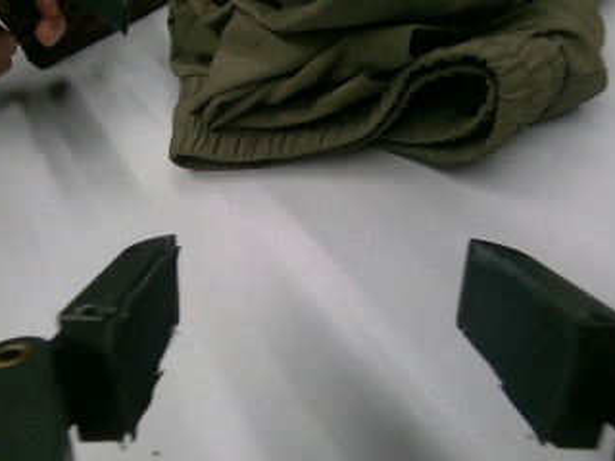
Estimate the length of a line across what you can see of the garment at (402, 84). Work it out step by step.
Actual size ≈ 18.7 cm
Edges: (181, 84), (606, 84)
Apparent size = 606 - 181 = 425 px
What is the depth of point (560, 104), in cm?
16.6
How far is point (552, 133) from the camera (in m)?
0.178
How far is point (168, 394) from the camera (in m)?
0.152
